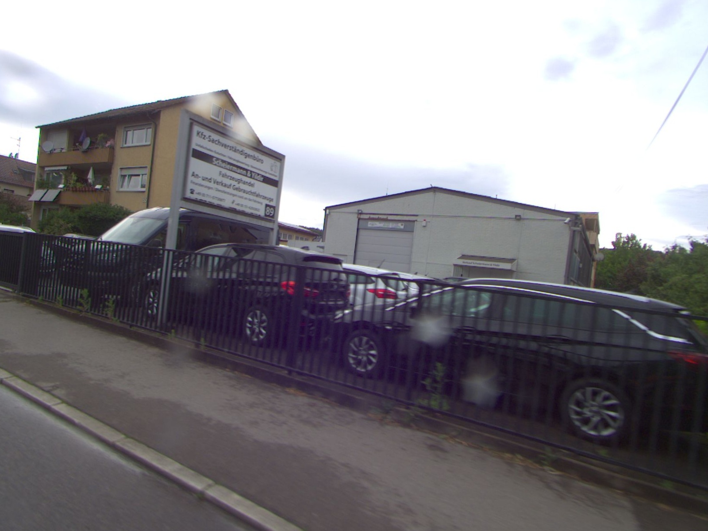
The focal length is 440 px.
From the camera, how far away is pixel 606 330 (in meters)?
4.53

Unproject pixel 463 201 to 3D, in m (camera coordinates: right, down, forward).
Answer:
(6.27, -3.55, 25.49)

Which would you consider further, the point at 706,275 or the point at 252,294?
the point at 706,275

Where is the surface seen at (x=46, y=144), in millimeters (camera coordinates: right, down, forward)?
(-22934, -8685, 31682)

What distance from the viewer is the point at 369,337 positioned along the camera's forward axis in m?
5.69

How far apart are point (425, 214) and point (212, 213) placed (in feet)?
65.2

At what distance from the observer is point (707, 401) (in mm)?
3353

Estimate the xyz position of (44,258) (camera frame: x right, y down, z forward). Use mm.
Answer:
(-6062, -134, 8246)

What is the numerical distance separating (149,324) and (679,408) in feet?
24.2

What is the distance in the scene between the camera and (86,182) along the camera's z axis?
31.6 metres

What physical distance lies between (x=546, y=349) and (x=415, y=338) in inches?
51.2

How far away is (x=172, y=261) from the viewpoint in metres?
7.31

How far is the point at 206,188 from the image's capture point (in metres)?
7.77

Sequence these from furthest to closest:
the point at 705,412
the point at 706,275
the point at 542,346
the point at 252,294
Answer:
the point at 706,275, the point at 252,294, the point at 542,346, the point at 705,412

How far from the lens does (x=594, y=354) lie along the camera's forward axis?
145 inches

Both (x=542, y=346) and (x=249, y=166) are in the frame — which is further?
(x=249, y=166)

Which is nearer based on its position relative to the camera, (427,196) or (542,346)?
(542,346)

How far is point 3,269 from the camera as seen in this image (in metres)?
9.72

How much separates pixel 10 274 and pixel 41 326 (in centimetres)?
404

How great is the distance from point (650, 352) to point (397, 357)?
264cm

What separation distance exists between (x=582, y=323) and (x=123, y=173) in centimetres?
3006

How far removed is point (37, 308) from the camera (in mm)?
7969

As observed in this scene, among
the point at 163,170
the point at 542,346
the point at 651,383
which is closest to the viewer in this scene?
the point at 651,383
